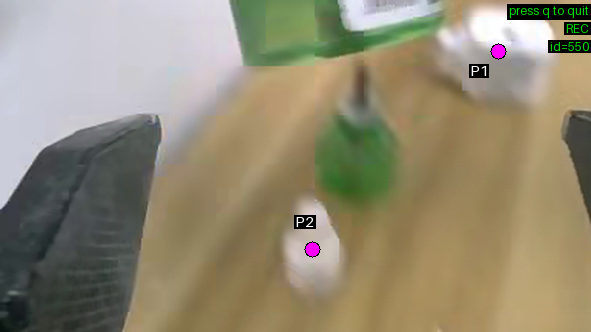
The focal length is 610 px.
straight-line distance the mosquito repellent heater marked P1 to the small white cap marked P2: 177 millimetres
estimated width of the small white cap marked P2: 27 millimetres
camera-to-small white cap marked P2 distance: 286 millimetres
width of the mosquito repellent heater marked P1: 74 millimetres
